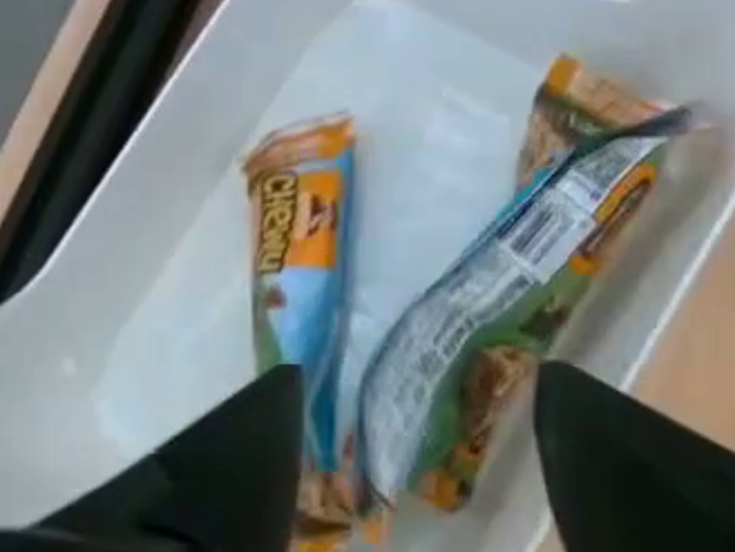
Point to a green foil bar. x=499, y=313
